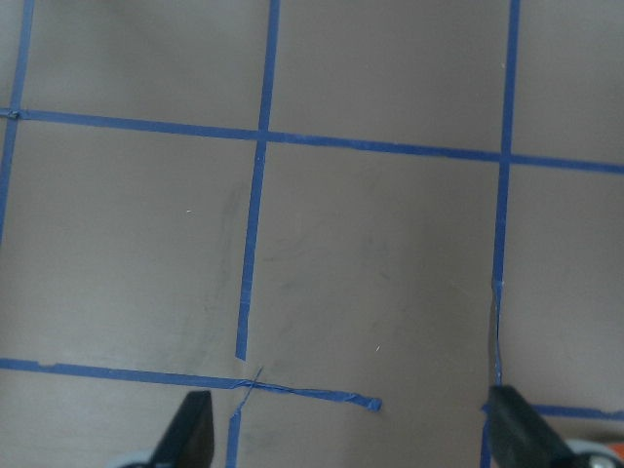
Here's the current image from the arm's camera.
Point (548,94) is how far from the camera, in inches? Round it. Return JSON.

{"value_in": 17}

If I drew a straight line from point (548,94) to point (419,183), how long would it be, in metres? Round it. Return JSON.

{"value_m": 0.15}

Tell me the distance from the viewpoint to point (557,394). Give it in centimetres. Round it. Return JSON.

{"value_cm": 43}

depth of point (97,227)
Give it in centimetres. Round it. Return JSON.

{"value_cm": 43}

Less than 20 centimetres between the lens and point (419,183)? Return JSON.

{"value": false}

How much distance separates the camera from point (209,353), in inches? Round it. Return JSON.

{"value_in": 17}

